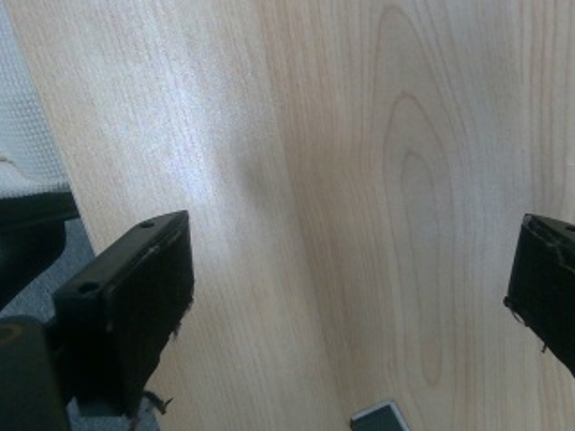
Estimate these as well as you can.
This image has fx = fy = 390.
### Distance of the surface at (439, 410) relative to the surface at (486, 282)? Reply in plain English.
The surface at (486, 282) and the surface at (439, 410) are 6.3 cm apart.

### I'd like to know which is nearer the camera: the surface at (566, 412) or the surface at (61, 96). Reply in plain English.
From the camera's viewpoint, the closer of the surface at (566, 412) and the surface at (61, 96) is the surface at (61, 96).

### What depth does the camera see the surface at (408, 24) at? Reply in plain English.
The camera is separated from the surface at (408, 24) by 12.8 cm.

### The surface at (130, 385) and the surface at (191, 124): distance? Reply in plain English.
The estimated distance from the surface at (191, 124) to the surface at (130, 385) is 8.9 cm.

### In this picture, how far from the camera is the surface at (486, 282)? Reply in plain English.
The surface at (486, 282) has a depth from the camera of 15.2 cm.

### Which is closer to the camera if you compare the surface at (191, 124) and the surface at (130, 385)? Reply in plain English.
In this photo, of the surface at (191, 124) and the surface at (130, 385), the one closer to the camera is the surface at (130, 385).

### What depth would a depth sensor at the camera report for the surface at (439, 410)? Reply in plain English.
The camera's distance to the surface at (439, 410) comes out to 16.8 cm.

